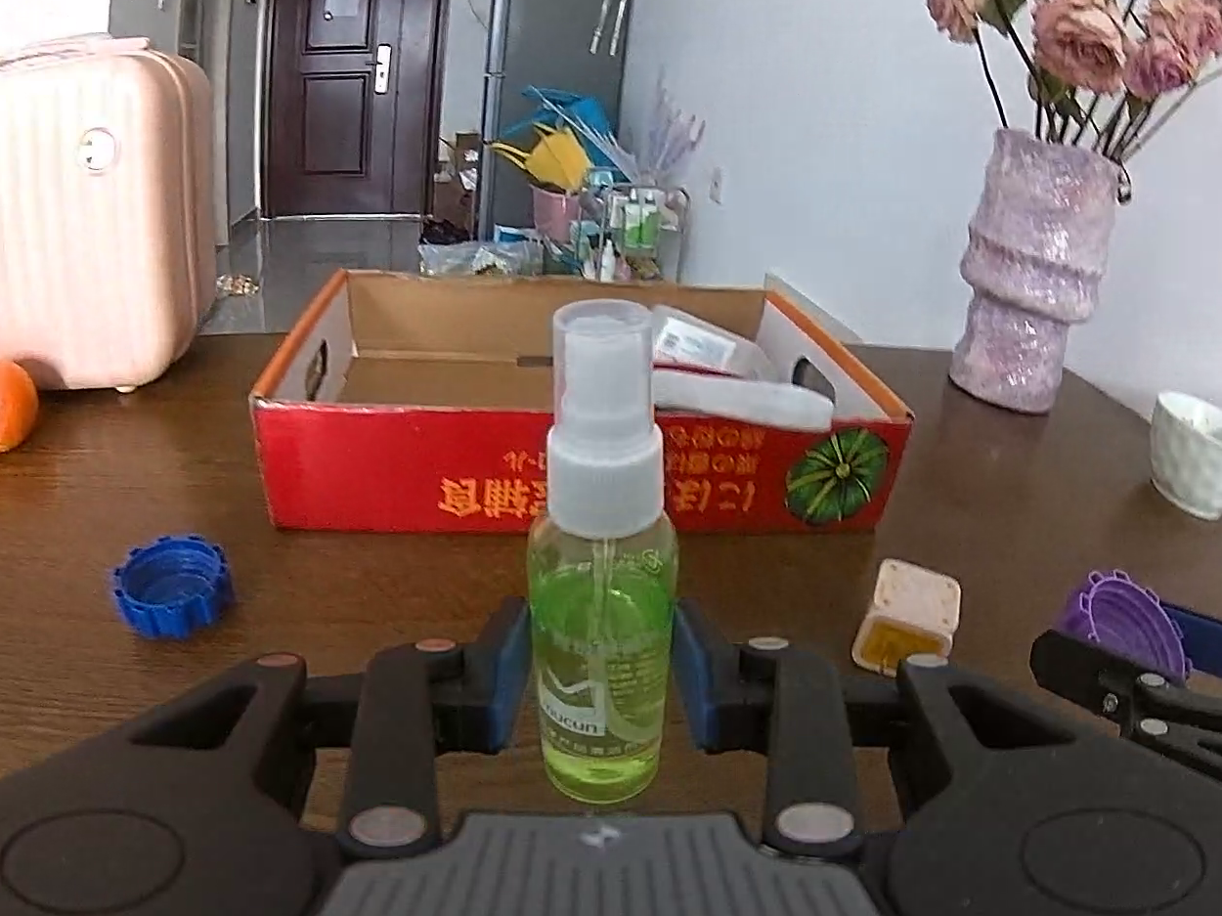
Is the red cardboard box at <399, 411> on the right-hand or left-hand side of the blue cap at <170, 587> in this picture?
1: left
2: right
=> 2
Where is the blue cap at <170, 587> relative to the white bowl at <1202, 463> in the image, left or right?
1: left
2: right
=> 1
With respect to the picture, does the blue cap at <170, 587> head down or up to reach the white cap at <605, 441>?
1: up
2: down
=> 1
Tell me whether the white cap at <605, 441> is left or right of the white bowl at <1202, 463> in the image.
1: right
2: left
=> 2
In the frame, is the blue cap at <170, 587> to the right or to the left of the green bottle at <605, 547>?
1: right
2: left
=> 2
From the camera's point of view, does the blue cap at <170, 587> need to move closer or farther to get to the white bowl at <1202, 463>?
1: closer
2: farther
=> 2
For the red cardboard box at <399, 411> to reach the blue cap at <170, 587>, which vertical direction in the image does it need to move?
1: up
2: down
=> 2
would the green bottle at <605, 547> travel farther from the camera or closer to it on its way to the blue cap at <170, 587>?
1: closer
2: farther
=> 2
